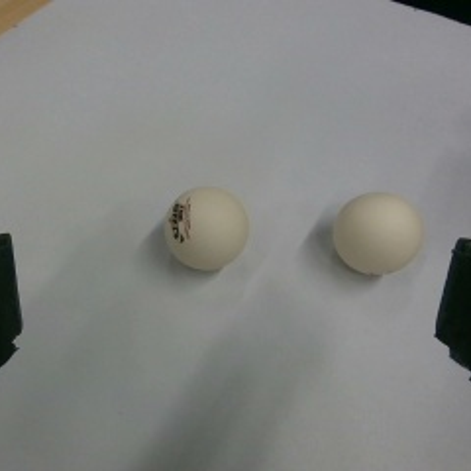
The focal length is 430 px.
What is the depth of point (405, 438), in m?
0.176
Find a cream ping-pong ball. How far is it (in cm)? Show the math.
Position in the image: (207, 220)
Edge pixels: (177, 257), (235, 199)
Span in pixels = sqrt((235 - 177)**2 + (257 - 199)**2) = 82 px
Physical span ~ 3.8 cm
Depth = focal length * physical span / span in pixels = 430 * 3.8 / 82 = 19.9 cm
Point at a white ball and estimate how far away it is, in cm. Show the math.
Position in the image: (377, 226)
Edge pixels: (334, 233), (422, 233)
Span in pixels = 422 - 334 = 88 px
Physical span ~ 3.8 cm
Depth = focal length * physical span / span in pixels = 430 * 3.8 / 88 = 18.6 cm
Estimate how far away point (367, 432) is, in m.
0.176
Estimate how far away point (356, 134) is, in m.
0.269
